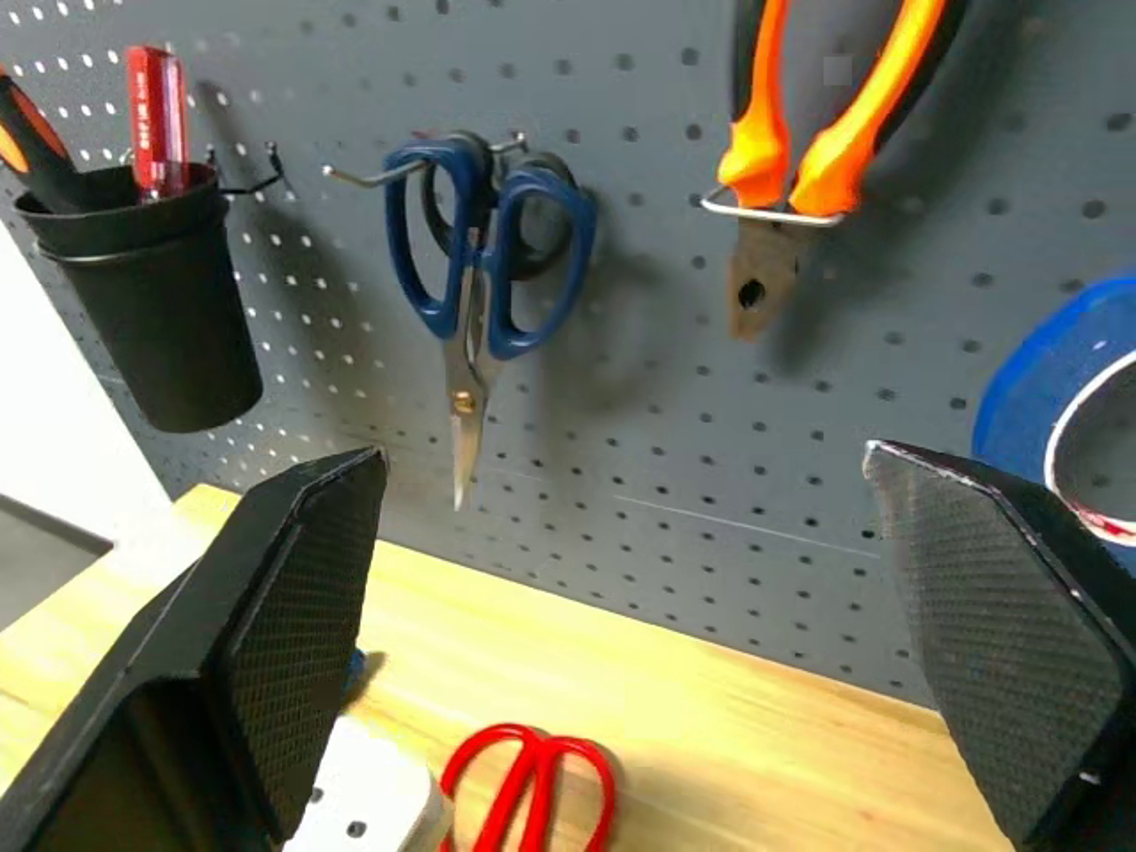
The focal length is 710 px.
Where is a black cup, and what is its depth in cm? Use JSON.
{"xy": [148, 267], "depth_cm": 30.2}
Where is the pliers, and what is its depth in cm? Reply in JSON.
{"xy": [838, 158], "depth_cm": 20.6}
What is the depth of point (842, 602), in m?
0.365
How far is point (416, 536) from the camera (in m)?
0.511
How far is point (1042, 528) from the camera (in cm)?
7.2
